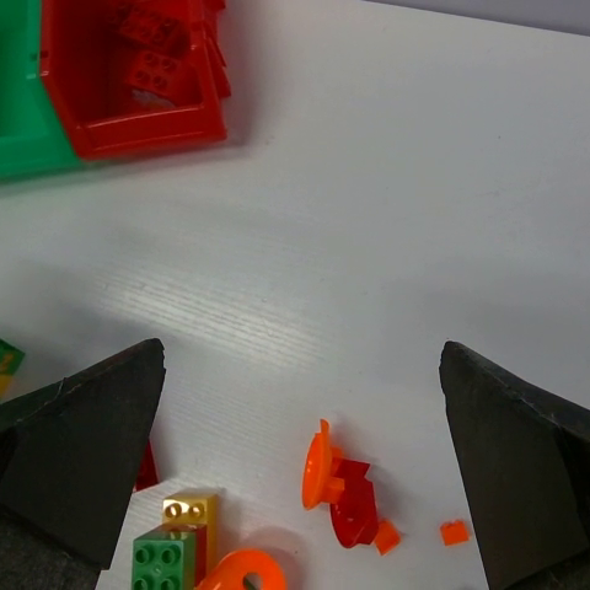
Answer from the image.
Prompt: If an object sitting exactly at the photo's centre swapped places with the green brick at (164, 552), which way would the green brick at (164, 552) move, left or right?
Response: Right.

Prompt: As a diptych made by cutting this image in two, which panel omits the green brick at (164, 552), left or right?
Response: Right.

